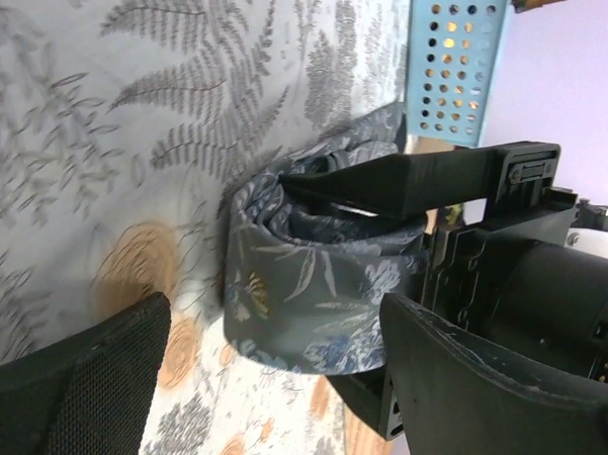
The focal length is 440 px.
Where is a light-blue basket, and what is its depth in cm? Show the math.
Pixel: (457, 29)
Opposite edges: (409, 68), (492, 73)
Size in the image = sqrt((492 - 409)^2 + (73 - 68)^2) = 83 px
Real size: about 7.8 cm
Depth = focal length * real size / size in the image = 440 * 7.8 / 83 = 41.3 cm
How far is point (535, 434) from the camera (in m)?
0.061
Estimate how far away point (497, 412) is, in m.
0.072
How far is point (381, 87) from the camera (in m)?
0.372
